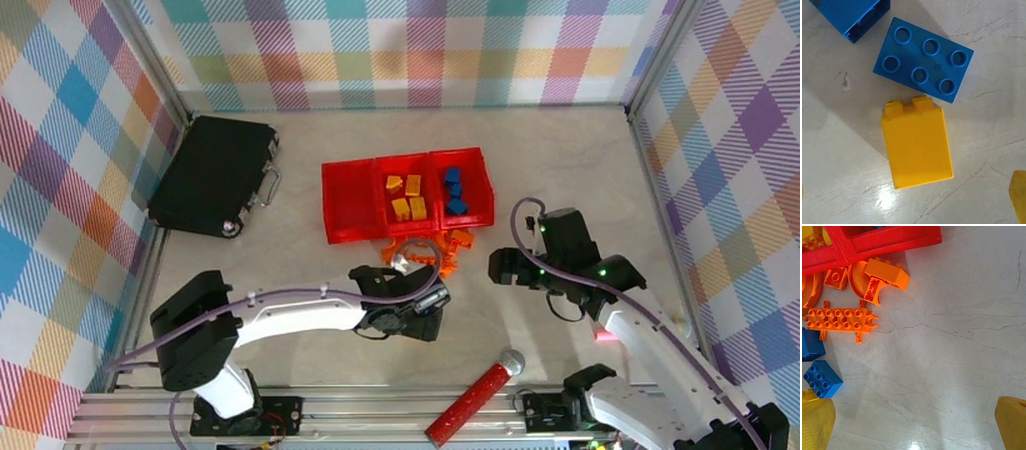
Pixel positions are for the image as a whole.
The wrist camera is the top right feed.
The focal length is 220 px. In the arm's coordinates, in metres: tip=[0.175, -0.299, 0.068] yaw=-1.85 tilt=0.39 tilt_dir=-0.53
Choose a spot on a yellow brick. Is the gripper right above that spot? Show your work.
Yellow brick: pixel (917, 144)
Spot straight below the gripper: (901, 166)
Gap right in the image: about 0.008 m
Gap up in the image: about 0.012 m
Image right, in the arm's axes = (cos(yaw), sin(yaw)) = (cos(-1.85), sin(-1.85)) = (-0.276, -0.961)
Image up, in the arm's axes = (-sin(yaw), cos(yaw)) = (0.961, -0.276)
Move = gap right * image right + gap up * image up = 0.008 * (-0.276, -0.961) + 0.012 * (0.961, -0.276) = (0.009, -0.011) m
Target = tip + move = (0.175, -0.299) + (0.009, -0.011) = (0.184, -0.310) m
Distance to move = sqrt(0.009^2 + (-0.011)^2) = 0.014 m
Lined up (within 0.02 m)? 0.014 < 0.02, so yes
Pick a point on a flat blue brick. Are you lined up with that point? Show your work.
Flat blue brick: pixel (923, 67)
Spot straight below the gripper: (901, 166)
Gap right in the image: about 0.014 m
Gap up in the image: about 0.051 m
Image right, in the arm's axes = (cos(yaw), sin(yaw)) = (cos(-1.85), sin(-1.85)) = (-0.276, -0.961)
Image up, in the arm's axes = (-sin(yaw), cos(yaw)) = (0.961, -0.276)
Move = gap right * image right + gap up * image up = 0.014 * (-0.276, -0.961) + 0.051 * (0.961, -0.276) = (0.045, -0.028) m
Target = tip + move = (0.175, -0.299) + (0.045, -0.028) = (0.220, -0.327) m
Distance to move = sqrt(0.045^2 + (-0.028)^2) = 0.053 m
Lined up (within 0.02 m)? 0.053 >= 0.02, so no
